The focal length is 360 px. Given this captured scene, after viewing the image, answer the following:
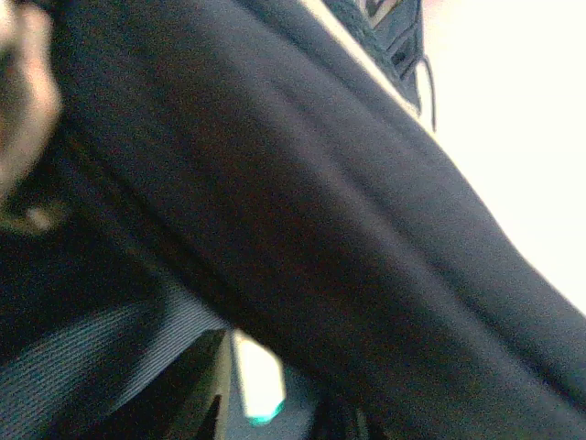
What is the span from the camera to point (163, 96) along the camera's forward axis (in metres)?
0.08

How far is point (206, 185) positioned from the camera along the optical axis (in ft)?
0.27

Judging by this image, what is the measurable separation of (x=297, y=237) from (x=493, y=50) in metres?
0.63

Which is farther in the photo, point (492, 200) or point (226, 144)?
point (492, 200)

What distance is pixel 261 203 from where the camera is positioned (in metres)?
0.08

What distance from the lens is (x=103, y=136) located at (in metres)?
0.09

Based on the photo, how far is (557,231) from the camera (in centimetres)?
50.9

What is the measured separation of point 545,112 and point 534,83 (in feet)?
0.15

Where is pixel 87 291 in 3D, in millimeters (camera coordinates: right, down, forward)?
(-64, 22, 113)

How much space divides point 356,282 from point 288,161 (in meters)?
0.03

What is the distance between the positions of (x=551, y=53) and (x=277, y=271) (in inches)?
24.69

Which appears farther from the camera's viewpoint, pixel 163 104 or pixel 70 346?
pixel 70 346

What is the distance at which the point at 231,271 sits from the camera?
86 mm

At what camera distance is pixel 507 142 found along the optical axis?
0.54 metres

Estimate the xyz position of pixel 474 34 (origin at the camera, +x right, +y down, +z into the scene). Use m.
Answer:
(0.295, -0.298, 0.564)

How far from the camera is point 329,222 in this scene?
0.08 m

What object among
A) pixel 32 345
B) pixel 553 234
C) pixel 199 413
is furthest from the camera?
pixel 553 234
